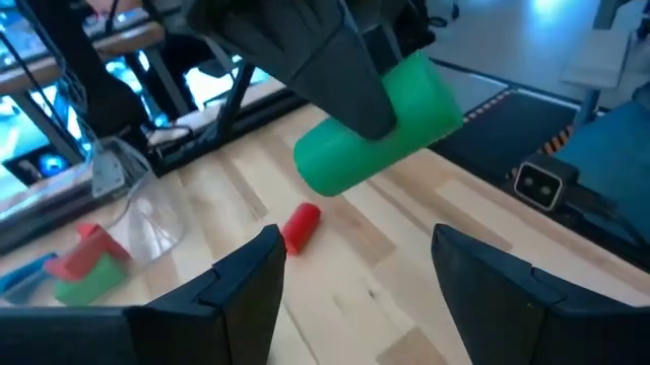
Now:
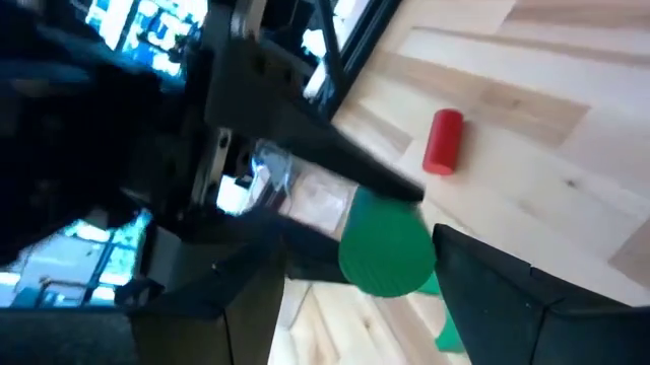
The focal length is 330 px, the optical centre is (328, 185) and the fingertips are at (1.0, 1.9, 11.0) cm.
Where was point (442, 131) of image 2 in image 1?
[303, 219]
